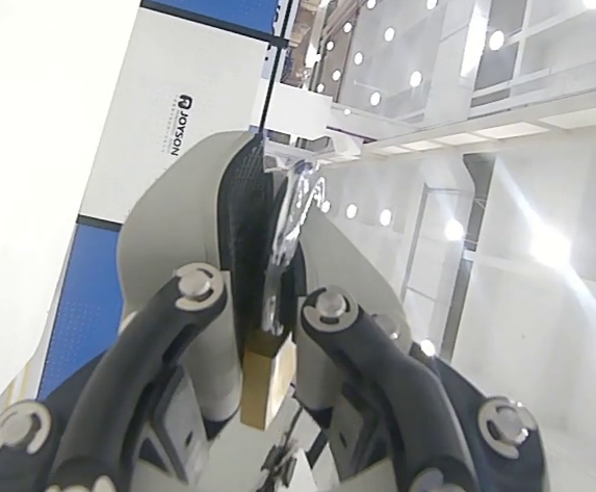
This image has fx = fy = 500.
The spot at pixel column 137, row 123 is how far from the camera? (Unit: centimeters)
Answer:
The camera is 324.6 cm from the spot at pixel column 137, row 123.
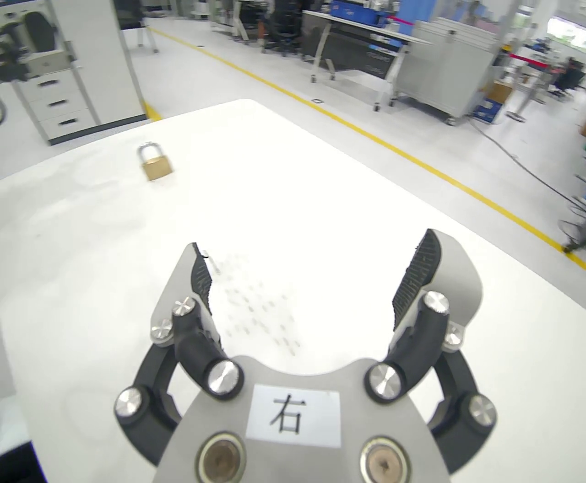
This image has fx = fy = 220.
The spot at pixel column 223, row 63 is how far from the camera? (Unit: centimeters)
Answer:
The camera is 301.5 cm from the spot at pixel column 223, row 63.
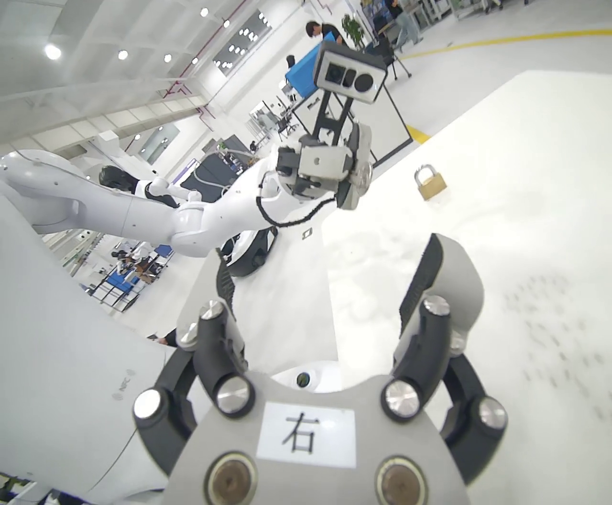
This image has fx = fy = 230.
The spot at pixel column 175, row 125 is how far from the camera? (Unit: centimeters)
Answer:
The camera is 549.1 cm from the spot at pixel column 175, row 125.
